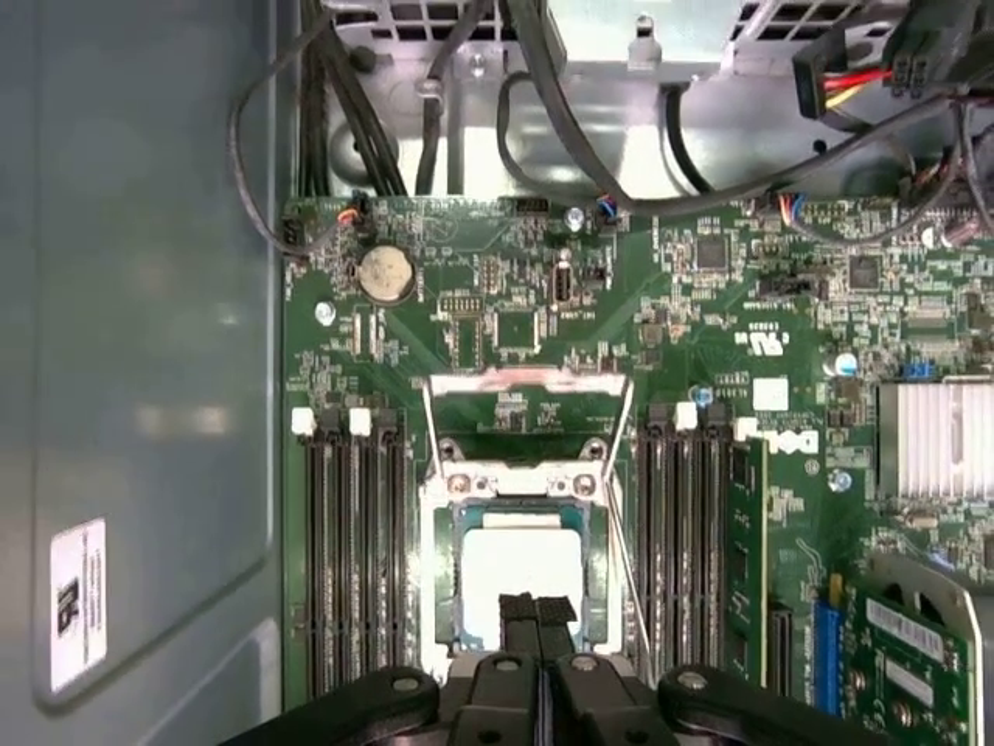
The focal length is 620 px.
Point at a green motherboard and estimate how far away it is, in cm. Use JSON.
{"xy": [757, 342], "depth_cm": 23.1}
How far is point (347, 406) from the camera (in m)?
0.23
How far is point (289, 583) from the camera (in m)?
0.23
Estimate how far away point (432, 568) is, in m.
0.23
